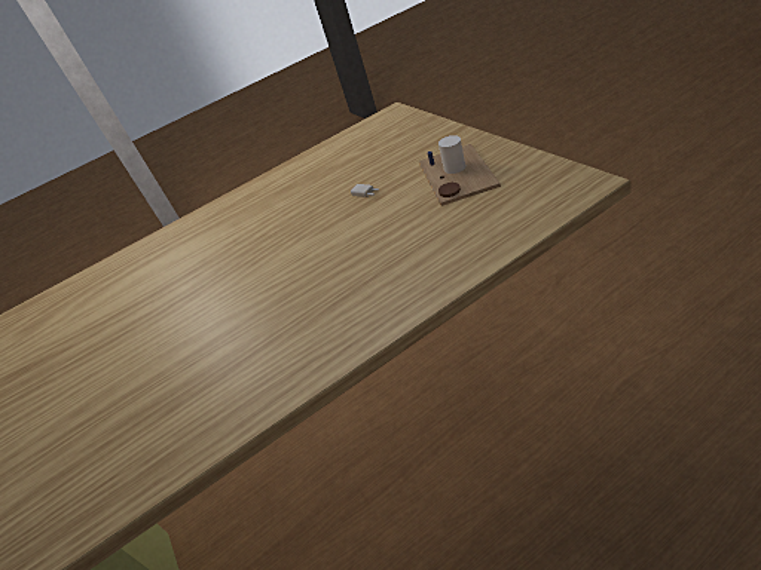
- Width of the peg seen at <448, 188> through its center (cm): 4.3 cm
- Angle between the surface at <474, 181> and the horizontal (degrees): 1°
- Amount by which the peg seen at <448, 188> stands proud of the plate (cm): 0.7 cm
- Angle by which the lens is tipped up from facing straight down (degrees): 51°
